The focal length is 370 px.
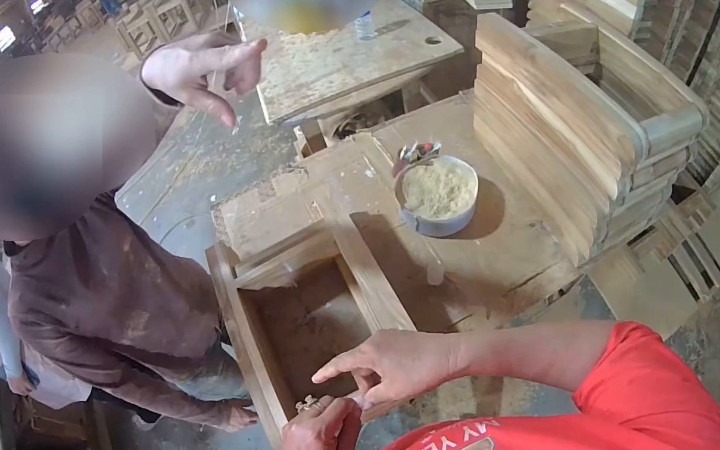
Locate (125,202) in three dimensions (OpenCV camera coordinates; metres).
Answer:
(-1.577, -0.197, 2.110)

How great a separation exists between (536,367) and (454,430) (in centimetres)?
10.8

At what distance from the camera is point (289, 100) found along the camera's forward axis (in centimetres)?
105.4

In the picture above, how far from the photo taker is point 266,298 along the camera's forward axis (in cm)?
75.3

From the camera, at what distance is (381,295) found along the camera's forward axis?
0.61m

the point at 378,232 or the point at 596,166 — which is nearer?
the point at 596,166

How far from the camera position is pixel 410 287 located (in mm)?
745

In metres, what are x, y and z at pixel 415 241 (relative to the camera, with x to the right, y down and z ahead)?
(0.122, 0.037, 0.806)

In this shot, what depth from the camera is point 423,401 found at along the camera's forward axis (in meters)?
1.26

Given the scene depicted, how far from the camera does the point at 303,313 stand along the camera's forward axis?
75.2cm

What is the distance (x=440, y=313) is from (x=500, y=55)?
56.2cm

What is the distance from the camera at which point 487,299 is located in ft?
2.30

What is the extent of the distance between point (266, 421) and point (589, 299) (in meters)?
1.43

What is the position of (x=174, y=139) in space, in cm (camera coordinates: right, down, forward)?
(-132.4, -64.1, 234.9)

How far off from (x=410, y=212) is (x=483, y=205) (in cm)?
18.2

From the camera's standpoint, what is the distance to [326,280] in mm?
787

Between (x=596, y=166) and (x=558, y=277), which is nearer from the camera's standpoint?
(x=596, y=166)

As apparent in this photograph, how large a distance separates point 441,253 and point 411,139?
1.199 feet

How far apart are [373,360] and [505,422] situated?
14.0 centimetres

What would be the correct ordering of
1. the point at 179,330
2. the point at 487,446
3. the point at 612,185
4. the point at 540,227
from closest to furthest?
the point at 487,446
the point at 612,185
the point at 179,330
the point at 540,227

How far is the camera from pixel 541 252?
0.74 metres

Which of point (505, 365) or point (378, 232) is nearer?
point (505, 365)

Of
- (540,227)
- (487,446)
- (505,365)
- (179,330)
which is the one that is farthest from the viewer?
(540,227)
